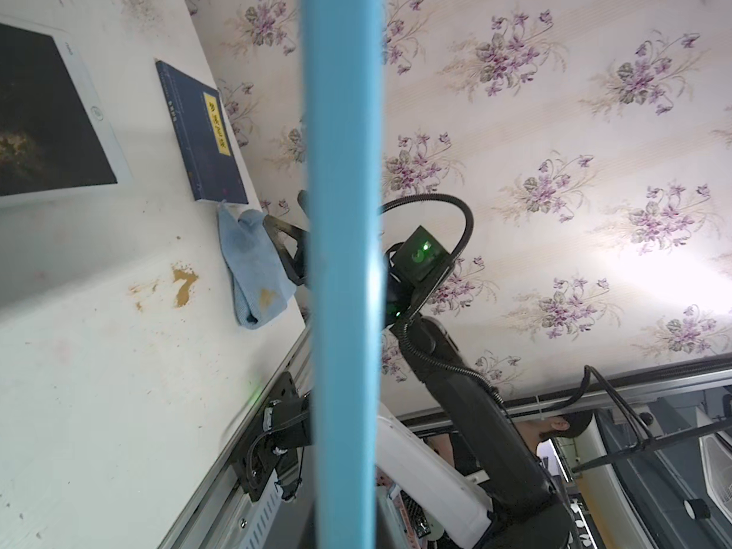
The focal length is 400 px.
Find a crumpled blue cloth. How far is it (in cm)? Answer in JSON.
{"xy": [253, 263], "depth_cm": 61.8}
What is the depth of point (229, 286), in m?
0.58
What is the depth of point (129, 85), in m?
0.48
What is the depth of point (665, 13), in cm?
63.8
